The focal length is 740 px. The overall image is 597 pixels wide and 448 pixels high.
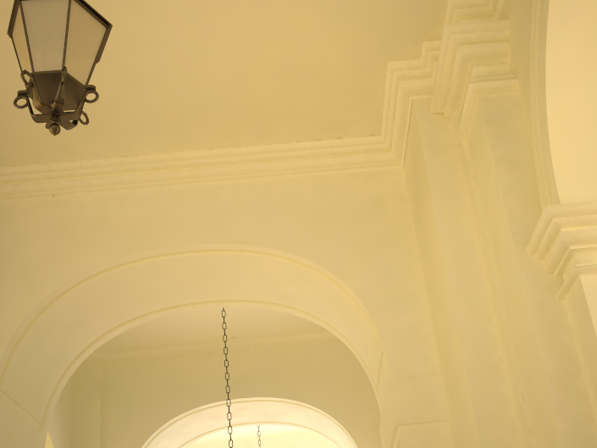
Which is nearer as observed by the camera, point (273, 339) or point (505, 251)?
point (505, 251)

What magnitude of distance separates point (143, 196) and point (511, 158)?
3.81 meters

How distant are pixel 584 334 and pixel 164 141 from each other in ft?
15.0

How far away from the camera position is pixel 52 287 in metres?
7.21

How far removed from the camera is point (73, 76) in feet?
12.0

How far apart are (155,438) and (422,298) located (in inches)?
232

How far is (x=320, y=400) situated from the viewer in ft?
36.4

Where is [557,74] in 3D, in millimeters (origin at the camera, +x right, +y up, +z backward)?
(1721, 984, -5038)

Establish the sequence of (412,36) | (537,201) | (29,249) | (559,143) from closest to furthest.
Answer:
1. (559,143)
2. (537,201)
3. (412,36)
4. (29,249)

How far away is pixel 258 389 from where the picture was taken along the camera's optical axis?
36.9ft

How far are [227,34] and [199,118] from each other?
1.06 meters

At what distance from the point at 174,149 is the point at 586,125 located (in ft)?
13.6

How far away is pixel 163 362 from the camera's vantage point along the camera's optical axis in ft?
37.9

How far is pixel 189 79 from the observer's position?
694 cm

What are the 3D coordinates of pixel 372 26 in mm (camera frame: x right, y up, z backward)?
(633, 1646, -6596)

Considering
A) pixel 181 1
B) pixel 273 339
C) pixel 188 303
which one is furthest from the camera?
pixel 273 339

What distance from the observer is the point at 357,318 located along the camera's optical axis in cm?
736

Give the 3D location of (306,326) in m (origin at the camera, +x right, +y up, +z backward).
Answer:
(0.13, -1.59, -11.48)

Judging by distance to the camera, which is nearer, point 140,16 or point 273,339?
point 140,16

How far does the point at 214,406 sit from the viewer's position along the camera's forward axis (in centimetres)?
1132

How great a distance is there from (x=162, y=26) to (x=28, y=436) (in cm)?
414

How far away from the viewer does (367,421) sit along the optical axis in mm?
10884
